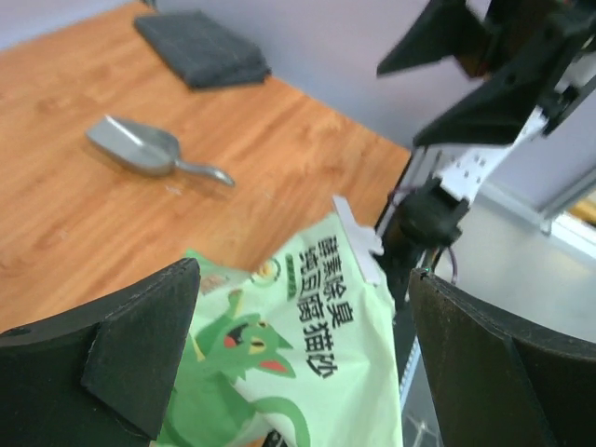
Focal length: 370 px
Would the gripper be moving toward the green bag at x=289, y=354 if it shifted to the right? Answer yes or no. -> no
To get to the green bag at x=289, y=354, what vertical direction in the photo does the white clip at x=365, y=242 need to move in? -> down
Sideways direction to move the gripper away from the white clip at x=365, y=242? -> left
